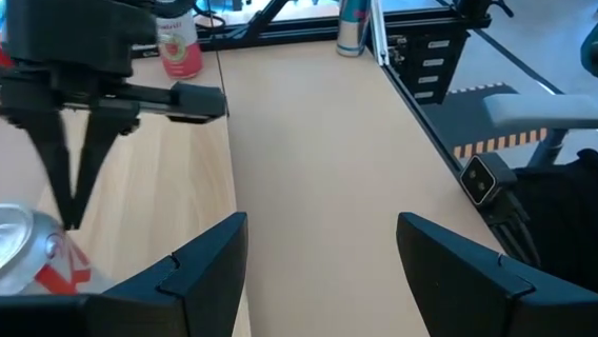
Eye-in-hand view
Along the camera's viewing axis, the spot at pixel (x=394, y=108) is 53cm out.
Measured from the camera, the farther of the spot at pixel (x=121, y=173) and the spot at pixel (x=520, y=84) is the spot at pixel (x=520, y=84).
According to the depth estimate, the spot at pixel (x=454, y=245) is 8cm from the camera.
